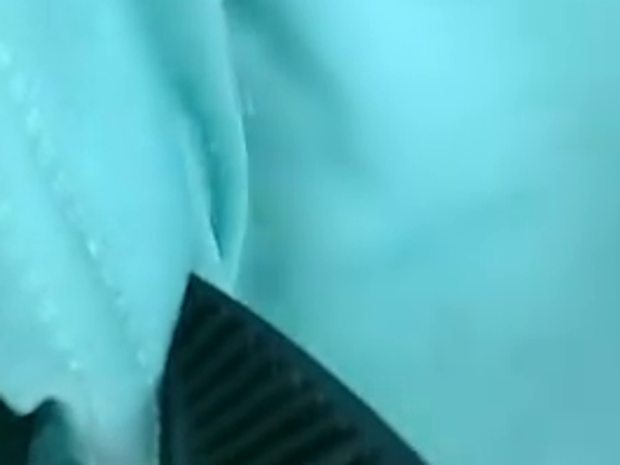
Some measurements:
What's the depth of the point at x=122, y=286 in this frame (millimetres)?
120
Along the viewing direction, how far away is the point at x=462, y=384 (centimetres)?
16.7
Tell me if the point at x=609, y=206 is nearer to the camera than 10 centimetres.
No
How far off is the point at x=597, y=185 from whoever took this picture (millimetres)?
155
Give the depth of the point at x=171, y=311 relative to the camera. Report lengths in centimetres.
12.4
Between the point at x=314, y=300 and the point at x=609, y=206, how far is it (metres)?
0.043
